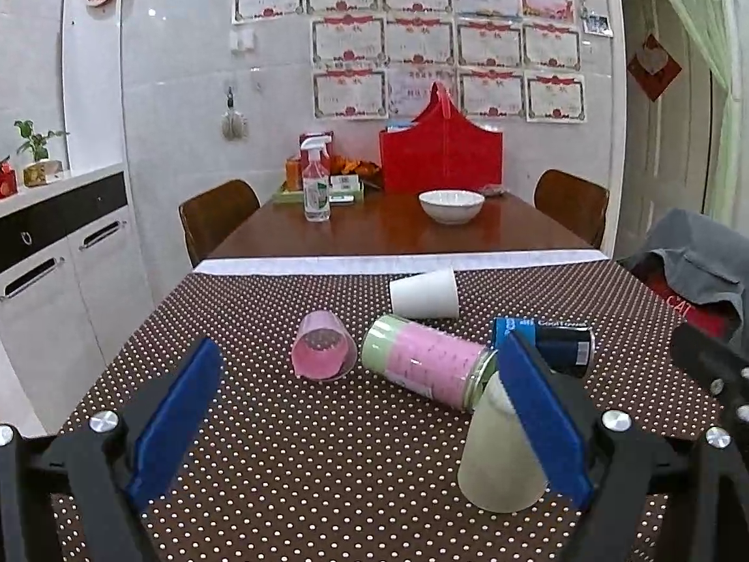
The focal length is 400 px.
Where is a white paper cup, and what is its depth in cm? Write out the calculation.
Location: (420, 296)
Edges: (391, 300), (457, 292)
Span in the image = √((457 - 391)² + (300 - 292)²) = 66 px
True span ≈ 8.9 cm
Distance = focal length · true span / span in the image = 400 · 8.9 / 66 = 53.9 cm
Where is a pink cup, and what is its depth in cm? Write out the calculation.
Location: (323, 349)
Edges: (293, 345), (355, 345)
Span in the image = 355 - 293 = 62 px
True span ≈ 6.7 cm
Distance = focal length · true span / span in the image = 400 · 6.7 / 62 = 43.2 cm
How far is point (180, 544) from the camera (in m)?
0.21
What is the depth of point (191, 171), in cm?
155.3
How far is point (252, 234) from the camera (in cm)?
97.1
